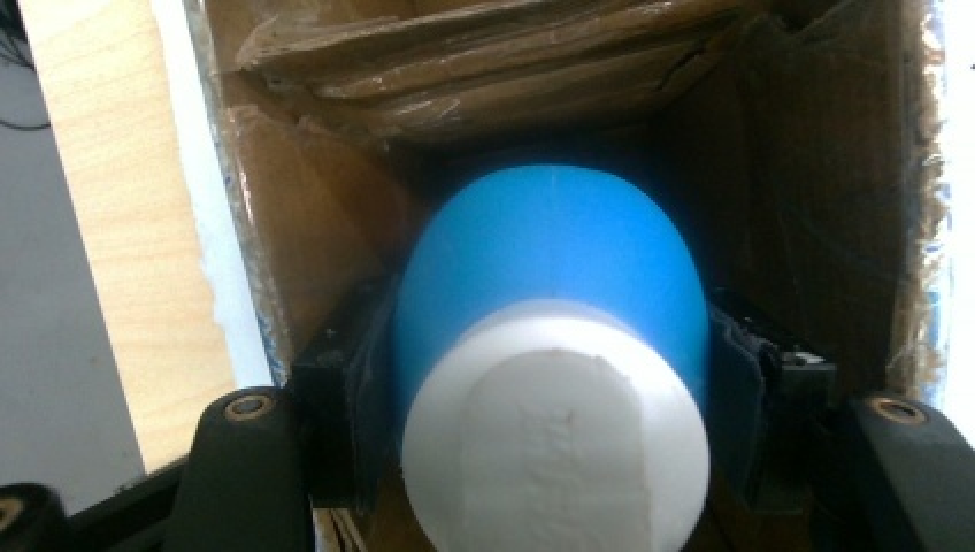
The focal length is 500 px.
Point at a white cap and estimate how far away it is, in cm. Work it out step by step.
Pixel: (557, 442)
Opposite edges: (408, 426), (702, 426)
Size in pixels = 702 - 408 = 294 px
Actual size ~ 3.8 cm
Distance = focal length * actual size / size in pixels = 500 * 3.8 / 294 = 6.5 cm
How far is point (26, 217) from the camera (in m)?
1.03
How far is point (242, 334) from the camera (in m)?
0.27
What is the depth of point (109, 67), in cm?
27.2
